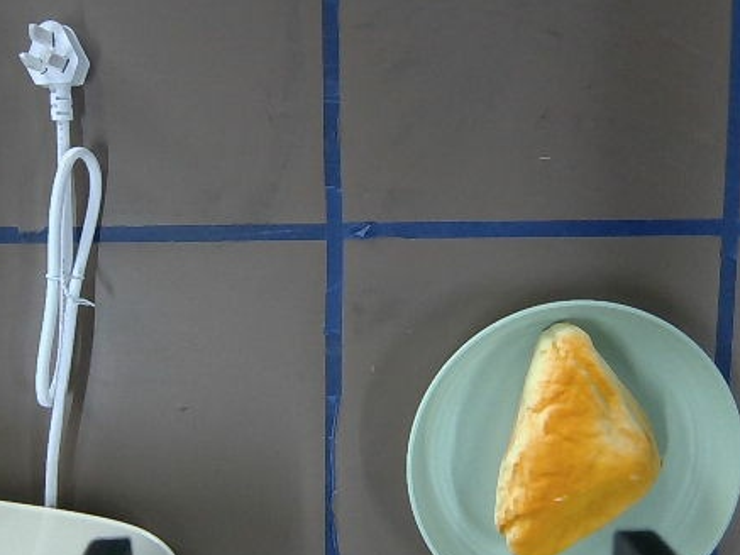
Camera distance of pixel <122, 422>?
47.6cm
Please determine how far apart pixel <12, 440> and pixel <324, 214> are.
24.0cm
At what distance from the camera does pixel <12, 440> appear?
47.5cm
